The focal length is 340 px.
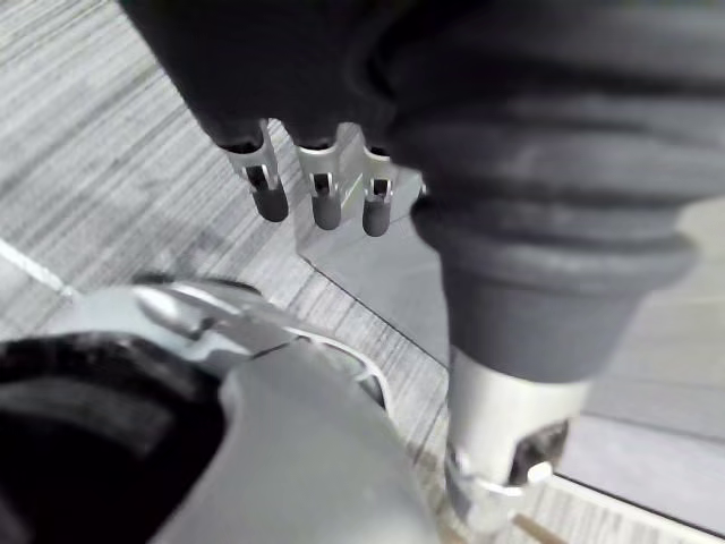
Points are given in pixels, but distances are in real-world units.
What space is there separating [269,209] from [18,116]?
59.1 centimetres

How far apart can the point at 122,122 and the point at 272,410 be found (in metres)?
0.616

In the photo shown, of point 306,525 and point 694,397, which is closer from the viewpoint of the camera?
point 306,525

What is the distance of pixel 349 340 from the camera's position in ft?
2.164

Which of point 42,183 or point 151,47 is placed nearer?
point 151,47

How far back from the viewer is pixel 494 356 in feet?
0.222

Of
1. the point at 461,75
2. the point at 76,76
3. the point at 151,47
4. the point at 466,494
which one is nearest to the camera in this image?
the point at 461,75

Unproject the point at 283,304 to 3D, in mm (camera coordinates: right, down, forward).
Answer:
(-156, 35, 613)

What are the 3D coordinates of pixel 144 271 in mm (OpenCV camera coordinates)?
(-351, -21, 534)

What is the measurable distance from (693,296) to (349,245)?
434 millimetres

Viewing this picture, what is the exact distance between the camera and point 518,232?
0.179 ft

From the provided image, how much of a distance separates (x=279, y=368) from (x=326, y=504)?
0.220 ft

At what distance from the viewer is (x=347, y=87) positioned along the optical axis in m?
0.067

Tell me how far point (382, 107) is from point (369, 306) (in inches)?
24.34

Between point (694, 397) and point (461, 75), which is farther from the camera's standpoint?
point (694, 397)

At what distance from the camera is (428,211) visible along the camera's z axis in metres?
0.064

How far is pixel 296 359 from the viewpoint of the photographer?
0.181m

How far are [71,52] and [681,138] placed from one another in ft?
2.548

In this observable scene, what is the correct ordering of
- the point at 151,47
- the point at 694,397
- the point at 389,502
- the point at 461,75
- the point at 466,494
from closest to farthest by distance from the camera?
the point at 461,75
the point at 151,47
the point at 466,494
the point at 389,502
the point at 694,397

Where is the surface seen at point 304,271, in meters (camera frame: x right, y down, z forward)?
(-0.124, -0.025, 0.634)

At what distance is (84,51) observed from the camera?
1.744ft

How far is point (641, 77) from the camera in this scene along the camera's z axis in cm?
3.7

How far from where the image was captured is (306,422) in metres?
0.144
